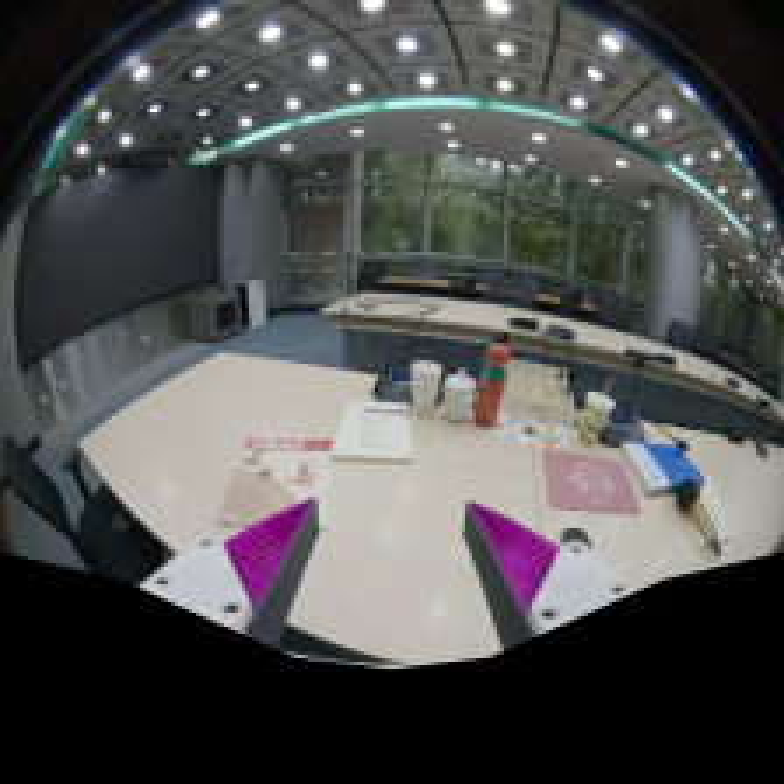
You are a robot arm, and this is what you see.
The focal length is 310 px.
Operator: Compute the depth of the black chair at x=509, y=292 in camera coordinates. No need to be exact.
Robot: 268 cm.
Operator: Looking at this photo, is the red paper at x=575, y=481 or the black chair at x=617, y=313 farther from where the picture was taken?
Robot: The black chair.
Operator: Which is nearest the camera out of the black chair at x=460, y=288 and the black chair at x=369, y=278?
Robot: The black chair at x=460, y=288.
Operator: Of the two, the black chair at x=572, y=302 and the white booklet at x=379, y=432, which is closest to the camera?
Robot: The white booklet.
